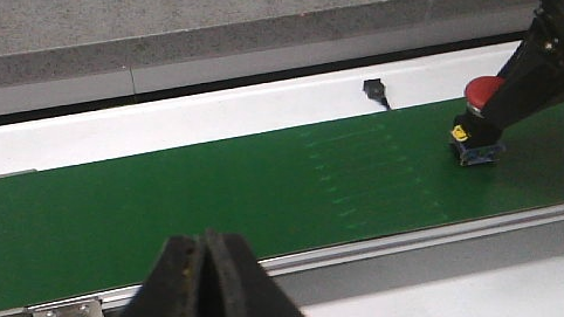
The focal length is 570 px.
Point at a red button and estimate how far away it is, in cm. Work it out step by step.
Position in the image: (485, 85)
Opposite edges: (469, 102), (491, 76)
Size in pixels = √((491 − 469)² + (102 − 76)²) = 34 px
Real size ≈ 2.8 cm
Depth = focal length × real size / size in pixels = 570 × 2.8 / 34 = 46.9 cm
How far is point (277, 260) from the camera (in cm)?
44.1
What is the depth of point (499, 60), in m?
0.73
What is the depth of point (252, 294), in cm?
9.1
